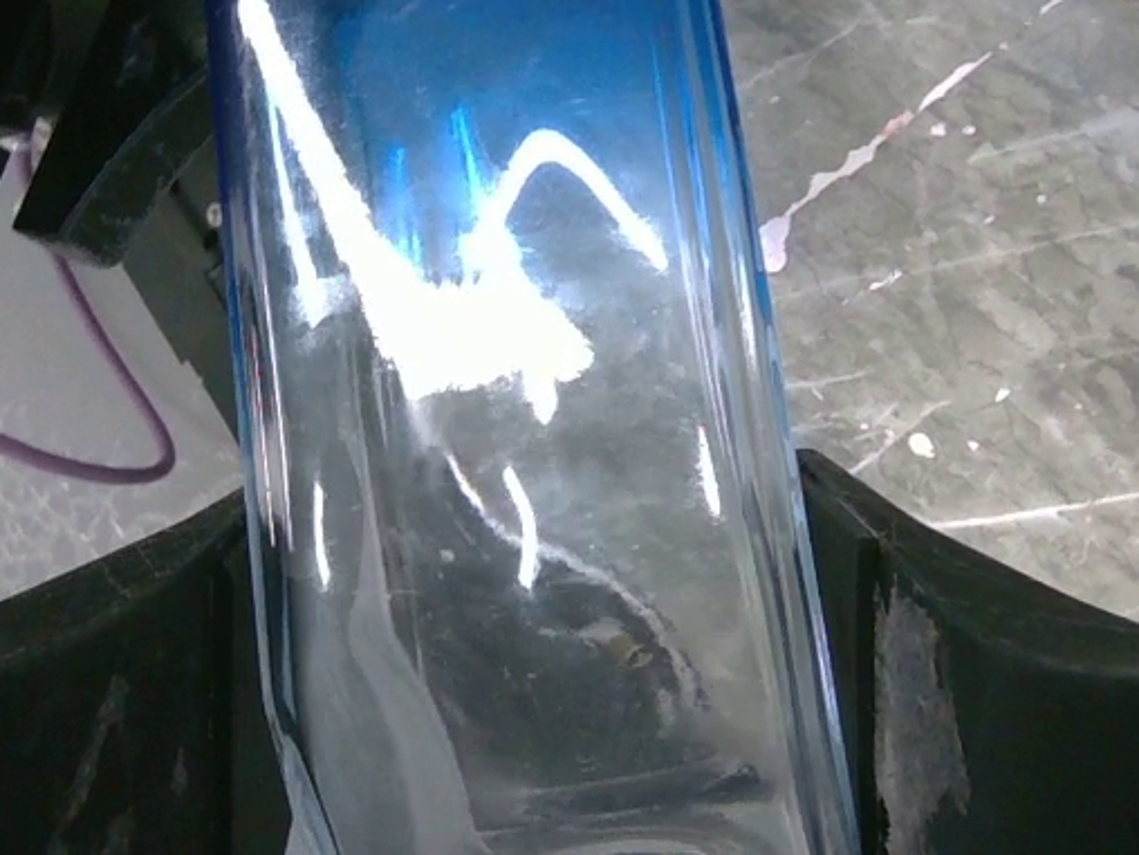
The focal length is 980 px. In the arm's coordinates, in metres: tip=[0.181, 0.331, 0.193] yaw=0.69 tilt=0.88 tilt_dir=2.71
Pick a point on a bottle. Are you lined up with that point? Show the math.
Bottle: at (548, 656)
Going straight down, the gripper lands at: (855, 347)
Gap right in the picture: about 0.024 m (measured parallel to the ground, though from here the point appears left of the landing spot)
Gap up in the picture: about -0.008 m
Picture right, in the arm's axes = (cos(yaw), sin(yaw)) = (cos(0.69), sin(0.69)) = (0.771, 0.637)
Picture up, in the arm's axes = (-sin(yaw), cos(yaw)) = (-0.637, 0.771)
Move = gap right * picture right + gap up * picture up = 0.024 * (0.771, 0.637) + (-0.008) * (-0.637, 0.771) = (0.024, 0.009) m
Target = tip + move = (0.181, 0.331) + (0.024, 0.009) = (0.205, 0.340) m
Length of the move = sqrt(0.024^2 + 0.009^2) = 0.026 m
Lined up (within 0.02 m)? 0.026 >= 0.02, so no
